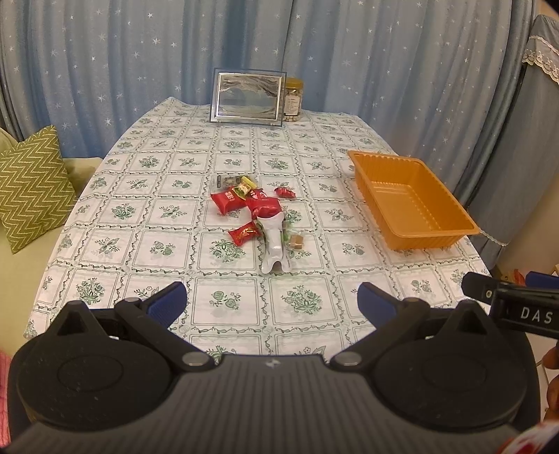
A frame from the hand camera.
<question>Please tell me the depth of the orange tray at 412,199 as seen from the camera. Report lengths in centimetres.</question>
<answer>54.7</answer>
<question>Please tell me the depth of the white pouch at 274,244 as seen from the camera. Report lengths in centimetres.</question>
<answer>37.5</answer>
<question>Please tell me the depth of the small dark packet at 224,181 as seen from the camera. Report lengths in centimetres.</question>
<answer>48.8</answer>
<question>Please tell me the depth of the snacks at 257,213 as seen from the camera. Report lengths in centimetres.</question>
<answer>42.4</answer>
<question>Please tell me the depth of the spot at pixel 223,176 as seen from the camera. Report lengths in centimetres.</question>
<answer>49.7</answer>
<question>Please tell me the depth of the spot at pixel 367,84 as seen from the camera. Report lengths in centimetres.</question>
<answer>92.5</answer>
